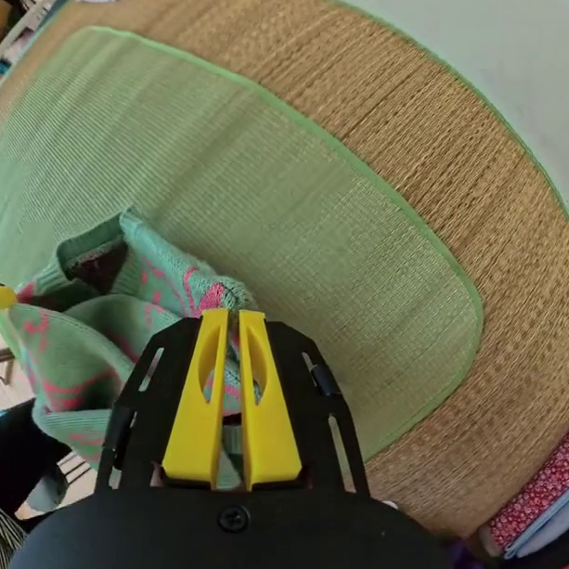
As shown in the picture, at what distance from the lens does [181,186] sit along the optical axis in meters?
0.315

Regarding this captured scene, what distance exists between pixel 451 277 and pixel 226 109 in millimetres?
358

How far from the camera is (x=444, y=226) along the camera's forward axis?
299 millimetres

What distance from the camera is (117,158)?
1.054 feet

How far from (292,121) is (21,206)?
1.749 ft

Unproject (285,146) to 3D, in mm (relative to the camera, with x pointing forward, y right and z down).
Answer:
(305, 6, -172)

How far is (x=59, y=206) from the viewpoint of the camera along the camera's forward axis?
12.91 inches

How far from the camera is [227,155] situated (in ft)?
1.016

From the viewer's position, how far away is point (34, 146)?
33.9 cm

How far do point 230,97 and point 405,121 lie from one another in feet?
0.761

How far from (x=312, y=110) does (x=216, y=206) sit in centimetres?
17.9

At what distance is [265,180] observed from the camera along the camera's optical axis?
1.011 ft

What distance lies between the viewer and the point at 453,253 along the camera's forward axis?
0.298 meters

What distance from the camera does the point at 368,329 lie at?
0.994 feet

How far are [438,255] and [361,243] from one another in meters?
0.100

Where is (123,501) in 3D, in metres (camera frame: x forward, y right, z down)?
(0.035, -0.033, 0.046)

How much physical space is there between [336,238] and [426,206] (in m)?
0.125

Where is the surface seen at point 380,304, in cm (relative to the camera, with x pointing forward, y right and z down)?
(30.2, 11.4, 2.2)
